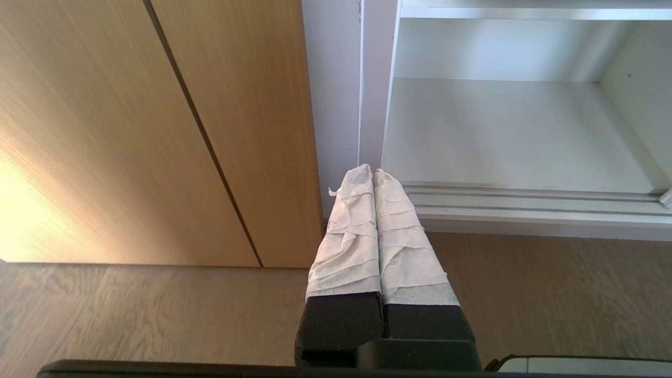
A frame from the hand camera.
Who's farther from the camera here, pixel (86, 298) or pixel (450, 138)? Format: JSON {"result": "pixel (450, 138)"}
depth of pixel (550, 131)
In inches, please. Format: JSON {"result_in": 39.8}
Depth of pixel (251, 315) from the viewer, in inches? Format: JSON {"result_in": 30.2}
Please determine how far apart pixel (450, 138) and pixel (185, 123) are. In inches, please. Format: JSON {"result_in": 29.9}
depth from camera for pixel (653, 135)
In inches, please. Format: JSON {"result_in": 35.9}
